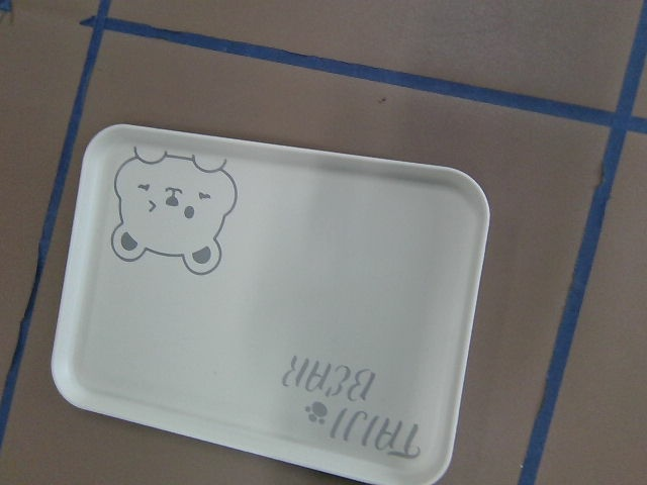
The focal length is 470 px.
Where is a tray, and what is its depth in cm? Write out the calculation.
Location: (268, 300)
Endpoints: (65, 271), (469, 334)
Size in pixels = sqrt((469 - 65)**2 + (334 - 271)**2) = 409 px
Real size ~ 30.9 cm
Depth = focal length * real size / size in pixels = 470 * 30.9 / 409 = 35.5 cm
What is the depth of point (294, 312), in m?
0.345
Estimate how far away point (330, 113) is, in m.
0.346
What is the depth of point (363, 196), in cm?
33.8
